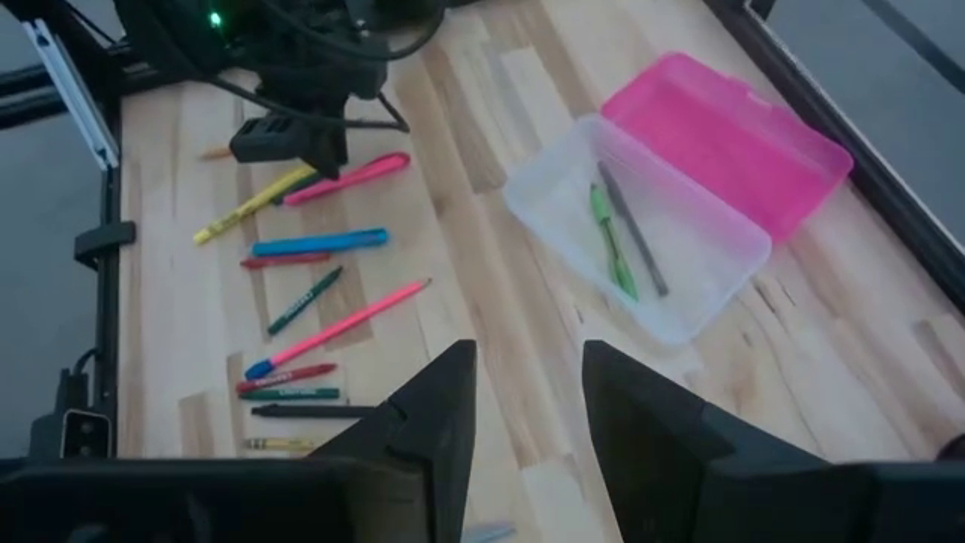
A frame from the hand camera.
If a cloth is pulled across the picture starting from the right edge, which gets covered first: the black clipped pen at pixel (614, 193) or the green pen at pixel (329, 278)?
The black clipped pen

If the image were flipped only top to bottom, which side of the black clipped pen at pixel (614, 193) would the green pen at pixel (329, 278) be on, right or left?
Left

